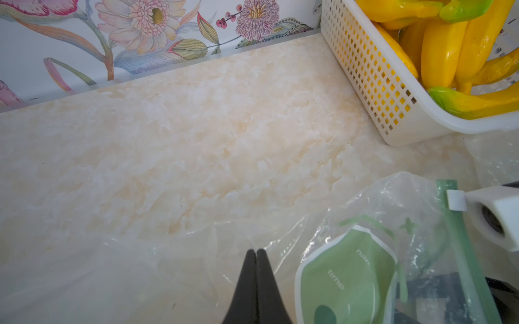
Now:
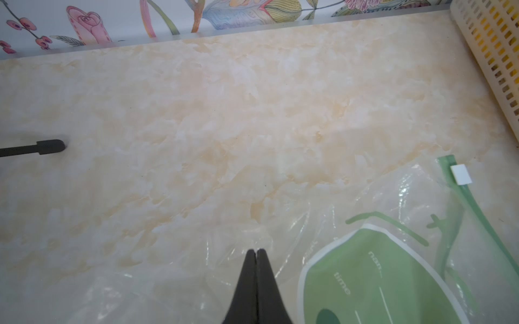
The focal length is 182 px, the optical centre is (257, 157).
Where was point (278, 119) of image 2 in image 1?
[190, 144]
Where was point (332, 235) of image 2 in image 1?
[243, 234]
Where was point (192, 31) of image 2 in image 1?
[108, 79]
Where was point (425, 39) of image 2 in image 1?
[306, 57]
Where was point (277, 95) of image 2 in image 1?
[188, 124]
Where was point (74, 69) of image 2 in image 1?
out of view
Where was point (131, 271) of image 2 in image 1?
out of view
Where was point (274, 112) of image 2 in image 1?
[186, 139]
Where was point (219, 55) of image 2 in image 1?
[132, 98]
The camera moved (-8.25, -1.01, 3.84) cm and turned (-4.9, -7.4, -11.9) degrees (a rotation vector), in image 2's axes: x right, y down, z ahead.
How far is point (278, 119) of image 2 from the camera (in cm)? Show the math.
In image 1: (190, 144)
Lens distortion: small
Without the rotation = (190, 144) rotated by (4.9, 7.4, 11.9) degrees = (220, 118)
Parallax in x = 220 - 278 = -58 px
Pixels from centre = 220 - 257 = -37 px
Depth = (focal length * move right - pixels from centre * move ahead) / parallax = (182 * (-8.25) - (-37) * 3.84) / (-58) = (-1501.5 - (-142.08)) / (-58) = -1359.42 / (-58) = 23.4 cm
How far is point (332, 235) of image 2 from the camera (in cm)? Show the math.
In image 1: (243, 234)
Lens distortion: small
Without the rotation = (243, 234) rotated by (4.9, 7.4, 11.9) degrees = (253, 214)
Parallax in x = 253 - 332 = -79 px
Pixels from centre = 253 - 257 = -4 px
Depth = (focal length * move right - pixels from centre * move ahead) / parallax = (182 * (-8.25) - (-4) * 3.84) / (-79) = (-1501.5 - (-15.36)) / (-79) = -1486.14 / (-79) = 18.8 cm
